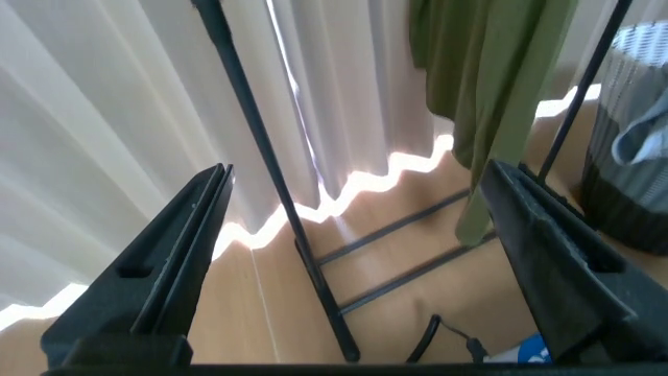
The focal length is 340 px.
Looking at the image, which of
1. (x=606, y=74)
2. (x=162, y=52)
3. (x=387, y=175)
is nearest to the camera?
(x=162, y=52)

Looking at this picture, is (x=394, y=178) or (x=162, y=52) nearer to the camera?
(x=162, y=52)

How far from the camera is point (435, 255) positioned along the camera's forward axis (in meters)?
0.95

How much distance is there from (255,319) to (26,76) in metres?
0.71

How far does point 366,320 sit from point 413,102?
575mm

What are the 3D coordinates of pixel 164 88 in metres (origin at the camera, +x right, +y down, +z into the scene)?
(-0.305, -0.185, 0.621)

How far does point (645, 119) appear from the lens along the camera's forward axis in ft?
2.17

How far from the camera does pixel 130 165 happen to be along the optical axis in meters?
0.72

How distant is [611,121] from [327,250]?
792 mm

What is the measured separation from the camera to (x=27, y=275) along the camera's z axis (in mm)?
847

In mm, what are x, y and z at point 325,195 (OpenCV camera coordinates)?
(-16, 21, 1002)

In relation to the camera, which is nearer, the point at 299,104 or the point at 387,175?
the point at 299,104

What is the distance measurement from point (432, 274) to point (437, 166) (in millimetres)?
376

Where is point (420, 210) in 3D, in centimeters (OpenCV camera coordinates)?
(27.6, 6.7, 104.3)

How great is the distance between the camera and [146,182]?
763 mm

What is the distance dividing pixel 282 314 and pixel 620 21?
3.220 ft

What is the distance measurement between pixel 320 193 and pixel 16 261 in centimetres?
76.6

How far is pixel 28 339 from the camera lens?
97.3 cm

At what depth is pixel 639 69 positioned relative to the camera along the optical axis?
65.5 centimetres

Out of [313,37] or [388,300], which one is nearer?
[313,37]

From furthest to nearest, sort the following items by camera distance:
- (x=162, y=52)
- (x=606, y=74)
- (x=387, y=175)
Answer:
(x=387, y=175) → (x=606, y=74) → (x=162, y=52)

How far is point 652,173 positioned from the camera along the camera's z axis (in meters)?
0.72

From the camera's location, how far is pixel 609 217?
905 mm
